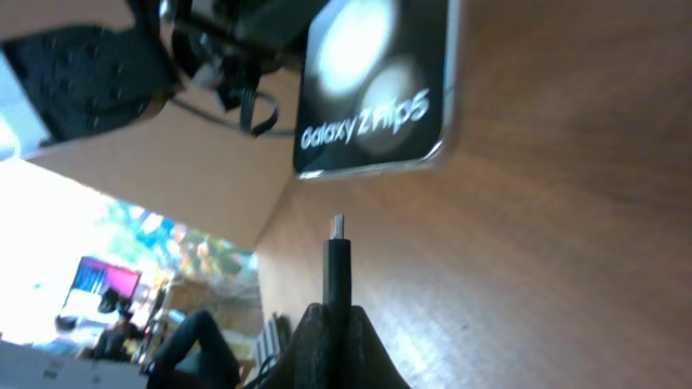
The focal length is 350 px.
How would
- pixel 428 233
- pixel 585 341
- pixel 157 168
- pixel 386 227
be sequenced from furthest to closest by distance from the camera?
1. pixel 157 168
2. pixel 386 227
3. pixel 428 233
4. pixel 585 341

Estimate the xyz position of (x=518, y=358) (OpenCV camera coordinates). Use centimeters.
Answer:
(10.4, 9.7, 20.6)

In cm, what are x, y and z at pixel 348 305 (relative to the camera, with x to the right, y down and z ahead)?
(0.1, 2.9, 9.1)

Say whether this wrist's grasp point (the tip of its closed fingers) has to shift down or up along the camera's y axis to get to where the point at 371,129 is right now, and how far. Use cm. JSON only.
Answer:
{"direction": "up", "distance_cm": 5.4}

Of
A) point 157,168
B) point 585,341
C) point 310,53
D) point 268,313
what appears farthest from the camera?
point 157,168

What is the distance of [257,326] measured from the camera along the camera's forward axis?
237.1cm

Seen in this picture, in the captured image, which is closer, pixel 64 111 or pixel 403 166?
pixel 403 166

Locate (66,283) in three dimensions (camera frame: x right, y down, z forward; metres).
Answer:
(-1.648, 0.536, 2.071)

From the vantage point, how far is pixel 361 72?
4.31 inches

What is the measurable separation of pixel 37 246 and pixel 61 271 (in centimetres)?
19.0

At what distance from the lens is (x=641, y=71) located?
211 mm

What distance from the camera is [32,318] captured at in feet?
6.731

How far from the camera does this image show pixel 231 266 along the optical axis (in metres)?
2.462

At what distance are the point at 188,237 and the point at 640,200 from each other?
243.0 cm

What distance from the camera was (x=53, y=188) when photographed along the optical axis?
1.923 meters

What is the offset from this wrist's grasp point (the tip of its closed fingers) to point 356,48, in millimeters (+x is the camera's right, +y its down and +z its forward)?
(4, -82, 18)

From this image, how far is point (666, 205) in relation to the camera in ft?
0.570

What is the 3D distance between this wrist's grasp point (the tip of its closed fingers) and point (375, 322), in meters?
0.256

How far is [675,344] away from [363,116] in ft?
0.560

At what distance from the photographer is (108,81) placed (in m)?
0.199

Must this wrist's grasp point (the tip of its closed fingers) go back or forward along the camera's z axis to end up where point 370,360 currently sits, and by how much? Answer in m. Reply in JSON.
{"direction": "back", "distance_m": 0.032}

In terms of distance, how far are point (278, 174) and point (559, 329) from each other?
67.4 centimetres

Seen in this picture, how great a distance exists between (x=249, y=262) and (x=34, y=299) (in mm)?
1236

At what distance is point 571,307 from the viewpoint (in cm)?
19.2

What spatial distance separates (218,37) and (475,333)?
23.5 cm

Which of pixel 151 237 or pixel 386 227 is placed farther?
pixel 151 237

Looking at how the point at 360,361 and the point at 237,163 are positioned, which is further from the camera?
the point at 237,163
